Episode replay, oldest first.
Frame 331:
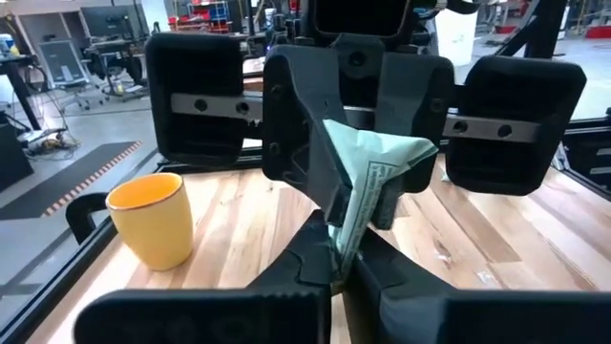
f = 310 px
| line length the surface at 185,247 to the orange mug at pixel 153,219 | 6.6 centimetres |
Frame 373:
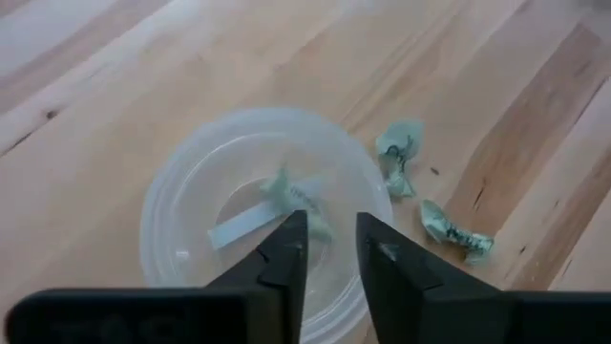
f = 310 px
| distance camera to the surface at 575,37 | 24.4 centimetres |
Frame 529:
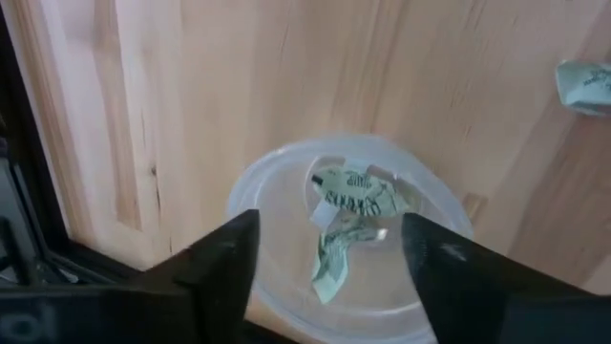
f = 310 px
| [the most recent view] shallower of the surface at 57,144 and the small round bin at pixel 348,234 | the small round bin at pixel 348,234 |
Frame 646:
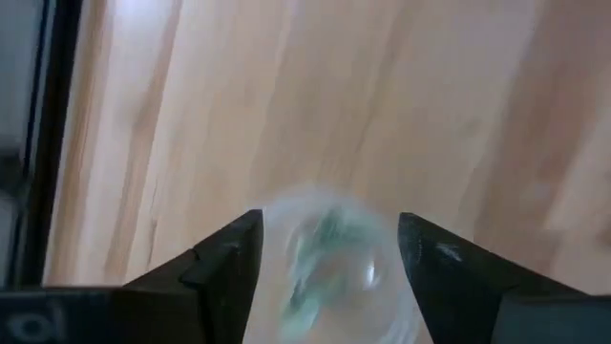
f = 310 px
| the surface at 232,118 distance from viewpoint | 21.6 centimetres |
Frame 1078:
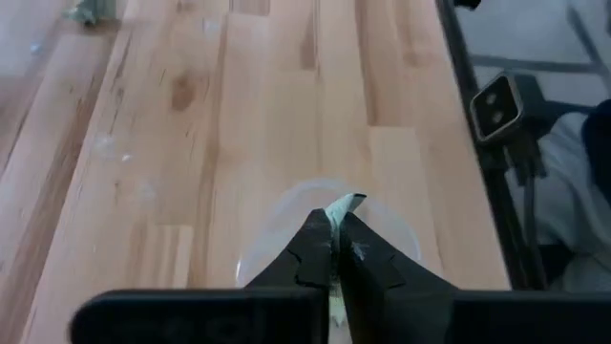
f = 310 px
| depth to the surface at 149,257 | 20.2 centimetres |
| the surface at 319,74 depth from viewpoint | 28.0 centimetres |
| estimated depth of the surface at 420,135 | 26.7 centimetres |
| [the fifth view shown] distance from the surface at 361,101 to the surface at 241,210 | 14.1 centimetres |
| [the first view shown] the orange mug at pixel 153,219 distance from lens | 34.6 centimetres |
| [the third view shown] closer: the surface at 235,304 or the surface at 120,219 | the surface at 235,304 |
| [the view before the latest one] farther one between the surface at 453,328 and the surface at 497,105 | the surface at 497,105 |
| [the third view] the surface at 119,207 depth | 24.5 centimetres |
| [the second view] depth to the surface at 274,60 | 20.9 centimetres |
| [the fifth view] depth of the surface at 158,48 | 27.0 centimetres |
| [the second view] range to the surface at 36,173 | 17.4 centimetres |
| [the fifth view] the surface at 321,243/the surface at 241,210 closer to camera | the surface at 321,243 |
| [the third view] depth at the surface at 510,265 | 6.9 centimetres |
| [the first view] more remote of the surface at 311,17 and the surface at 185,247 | the surface at 185,247 |
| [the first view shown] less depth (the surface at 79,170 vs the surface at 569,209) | the surface at 569,209 |
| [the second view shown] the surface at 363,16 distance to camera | 22.6 centimetres |
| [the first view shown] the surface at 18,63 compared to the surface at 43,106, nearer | the surface at 18,63 |
